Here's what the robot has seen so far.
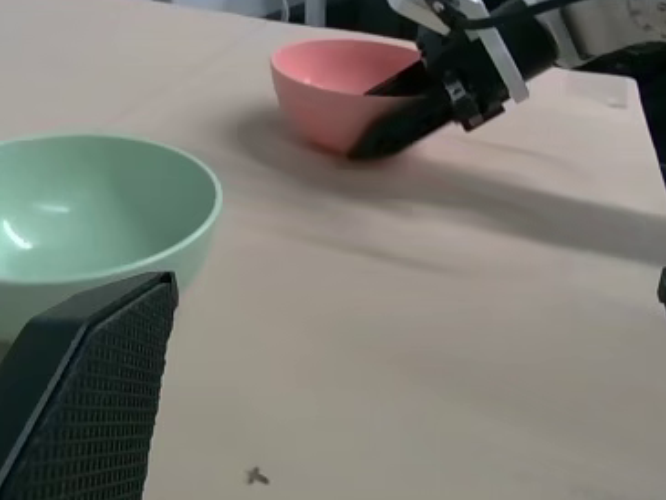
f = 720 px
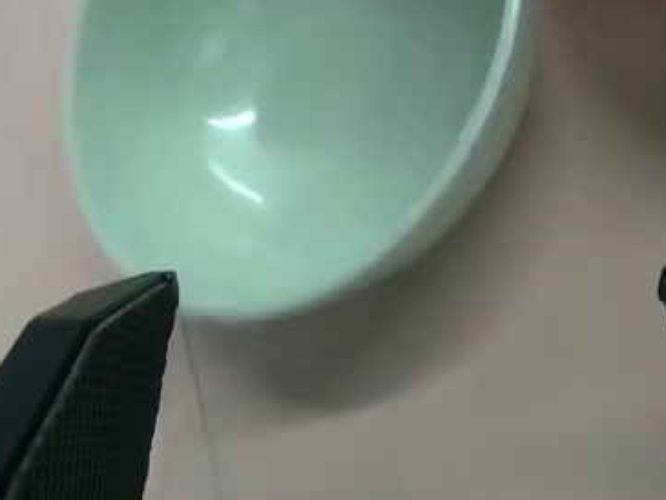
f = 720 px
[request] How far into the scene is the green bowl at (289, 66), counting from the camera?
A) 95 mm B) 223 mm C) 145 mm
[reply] B
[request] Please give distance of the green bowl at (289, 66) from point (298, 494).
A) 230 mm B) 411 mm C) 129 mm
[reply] C
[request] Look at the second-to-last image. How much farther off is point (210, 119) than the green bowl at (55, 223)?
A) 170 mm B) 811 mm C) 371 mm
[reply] A
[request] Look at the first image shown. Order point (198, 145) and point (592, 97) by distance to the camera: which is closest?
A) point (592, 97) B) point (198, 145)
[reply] B
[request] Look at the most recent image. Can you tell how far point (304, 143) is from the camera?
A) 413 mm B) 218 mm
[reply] B
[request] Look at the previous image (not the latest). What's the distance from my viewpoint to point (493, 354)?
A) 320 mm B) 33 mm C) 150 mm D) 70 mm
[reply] A
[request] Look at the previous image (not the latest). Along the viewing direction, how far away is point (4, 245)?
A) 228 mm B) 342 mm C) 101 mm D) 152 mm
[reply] B
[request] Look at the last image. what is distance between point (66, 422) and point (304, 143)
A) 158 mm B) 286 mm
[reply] A
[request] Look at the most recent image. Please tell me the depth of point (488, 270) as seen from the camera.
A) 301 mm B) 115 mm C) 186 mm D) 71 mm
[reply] C
